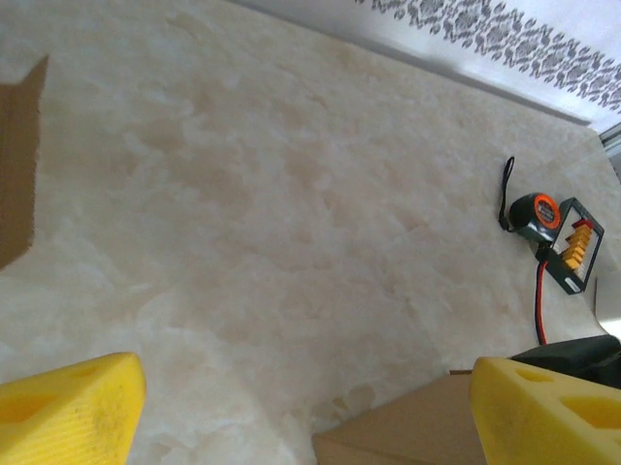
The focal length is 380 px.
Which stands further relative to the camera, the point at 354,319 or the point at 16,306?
the point at 354,319

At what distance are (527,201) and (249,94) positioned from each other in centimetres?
35.3

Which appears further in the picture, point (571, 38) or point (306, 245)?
point (571, 38)

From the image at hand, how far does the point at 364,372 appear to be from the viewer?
319mm

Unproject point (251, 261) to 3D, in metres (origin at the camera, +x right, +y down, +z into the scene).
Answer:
(-0.043, 0.021, 0.317)

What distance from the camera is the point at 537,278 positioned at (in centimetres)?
45.2

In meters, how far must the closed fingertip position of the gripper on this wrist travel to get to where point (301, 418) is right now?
0.216

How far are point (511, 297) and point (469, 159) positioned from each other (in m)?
0.187

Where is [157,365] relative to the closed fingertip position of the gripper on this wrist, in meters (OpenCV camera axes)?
(-0.100, 0.054, 0.164)

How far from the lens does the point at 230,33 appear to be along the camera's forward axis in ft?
1.345

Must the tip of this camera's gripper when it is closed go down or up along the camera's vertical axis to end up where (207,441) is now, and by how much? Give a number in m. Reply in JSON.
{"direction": "down", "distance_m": 0.103}

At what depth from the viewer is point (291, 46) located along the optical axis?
44.3cm

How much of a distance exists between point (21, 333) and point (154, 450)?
110mm

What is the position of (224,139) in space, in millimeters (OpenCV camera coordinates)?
(-73, -90, 353)

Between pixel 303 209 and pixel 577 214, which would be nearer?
pixel 303 209

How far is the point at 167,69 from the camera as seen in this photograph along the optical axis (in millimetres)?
357

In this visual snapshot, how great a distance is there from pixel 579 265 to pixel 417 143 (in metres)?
0.252

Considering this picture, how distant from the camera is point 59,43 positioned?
1.054ft

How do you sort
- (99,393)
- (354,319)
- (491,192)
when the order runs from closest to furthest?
(99,393), (354,319), (491,192)

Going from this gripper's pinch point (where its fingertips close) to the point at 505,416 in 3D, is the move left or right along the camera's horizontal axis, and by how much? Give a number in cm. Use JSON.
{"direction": "right", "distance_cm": 4.1}

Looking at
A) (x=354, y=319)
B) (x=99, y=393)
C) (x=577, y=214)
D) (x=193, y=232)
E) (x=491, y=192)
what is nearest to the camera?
(x=99, y=393)

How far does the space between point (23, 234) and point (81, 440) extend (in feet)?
0.683

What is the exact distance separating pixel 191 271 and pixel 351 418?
0.170m

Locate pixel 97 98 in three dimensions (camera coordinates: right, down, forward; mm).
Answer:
(-173, -115, 316)

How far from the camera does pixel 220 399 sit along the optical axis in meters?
0.266

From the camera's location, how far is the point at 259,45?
1.380 ft

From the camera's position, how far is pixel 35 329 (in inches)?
9.35
